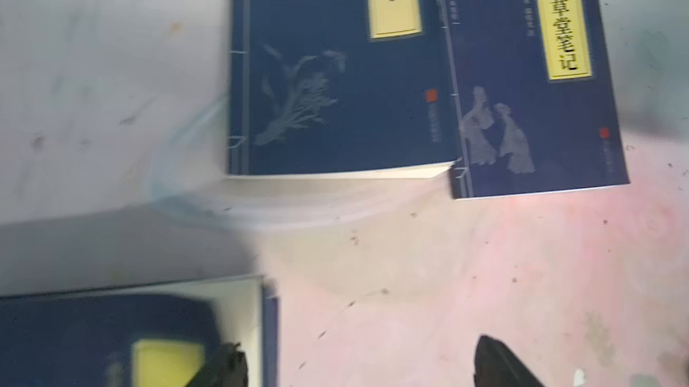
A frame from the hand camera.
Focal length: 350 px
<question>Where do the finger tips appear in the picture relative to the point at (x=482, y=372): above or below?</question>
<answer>The finger tips appear above the point at (x=482, y=372) in the picture.</answer>
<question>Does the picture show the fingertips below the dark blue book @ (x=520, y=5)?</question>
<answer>Yep.</answer>
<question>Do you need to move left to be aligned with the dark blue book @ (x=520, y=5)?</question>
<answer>Nope.</answer>
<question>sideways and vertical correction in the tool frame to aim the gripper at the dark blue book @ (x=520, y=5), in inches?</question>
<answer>Move the gripper 4.9 in to the right and 2.1 in up.</answer>
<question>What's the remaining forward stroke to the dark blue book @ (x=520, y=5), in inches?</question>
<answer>Looks like 8.9 in.</answer>
